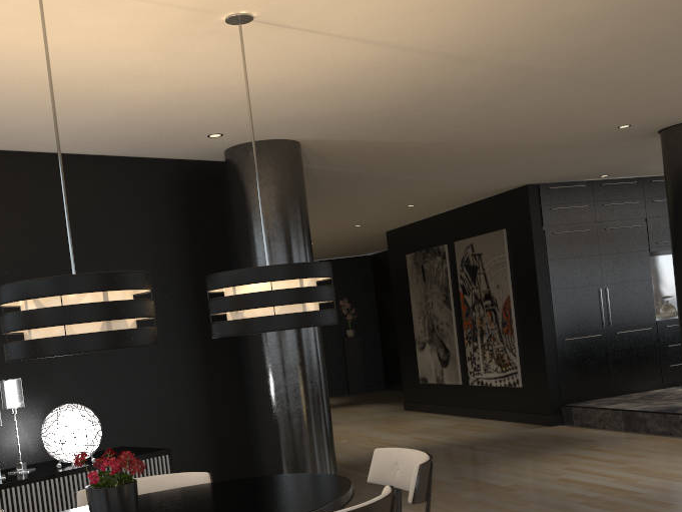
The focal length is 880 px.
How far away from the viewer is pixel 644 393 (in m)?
10.3

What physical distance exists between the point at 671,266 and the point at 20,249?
8789 mm

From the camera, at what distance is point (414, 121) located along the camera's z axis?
6.25 meters

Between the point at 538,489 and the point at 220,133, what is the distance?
3.52 metres

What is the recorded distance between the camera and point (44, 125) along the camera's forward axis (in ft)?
16.7

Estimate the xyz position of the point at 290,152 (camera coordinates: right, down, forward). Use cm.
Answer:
(-35, -71, 629)

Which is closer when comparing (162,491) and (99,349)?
(99,349)

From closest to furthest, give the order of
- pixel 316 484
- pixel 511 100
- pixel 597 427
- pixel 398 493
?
1. pixel 316 484
2. pixel 398 493
3. pixel 511 100
4. pixel 597 427

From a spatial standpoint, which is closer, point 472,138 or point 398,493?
point 398,493

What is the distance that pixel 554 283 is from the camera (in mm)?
10153

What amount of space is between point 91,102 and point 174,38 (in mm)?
1010

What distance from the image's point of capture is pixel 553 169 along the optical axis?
9.33 metres

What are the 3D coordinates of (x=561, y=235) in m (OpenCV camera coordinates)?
(2.49, -0.21, 10.26)

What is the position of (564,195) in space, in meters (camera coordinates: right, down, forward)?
(2.52, -0.66, 10.32)

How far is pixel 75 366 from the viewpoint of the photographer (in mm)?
5639

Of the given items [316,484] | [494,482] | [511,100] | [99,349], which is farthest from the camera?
[494,482]

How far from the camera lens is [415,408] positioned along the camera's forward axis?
1306 cm

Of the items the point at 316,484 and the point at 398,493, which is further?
the point at 398,493

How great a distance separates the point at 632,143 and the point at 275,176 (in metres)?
3.76

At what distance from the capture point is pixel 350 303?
1777cm

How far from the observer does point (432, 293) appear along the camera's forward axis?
12308 millimetres

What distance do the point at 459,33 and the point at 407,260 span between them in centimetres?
859

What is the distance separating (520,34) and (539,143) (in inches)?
127
